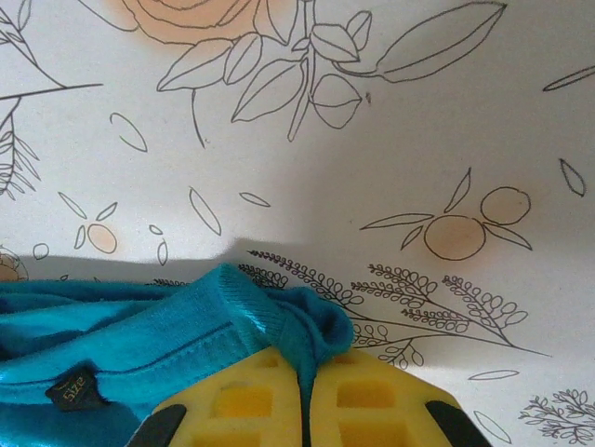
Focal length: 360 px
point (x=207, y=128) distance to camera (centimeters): 8
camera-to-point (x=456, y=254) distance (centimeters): 7
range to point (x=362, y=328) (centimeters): 9
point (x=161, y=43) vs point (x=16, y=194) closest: point (x=161, y=43)
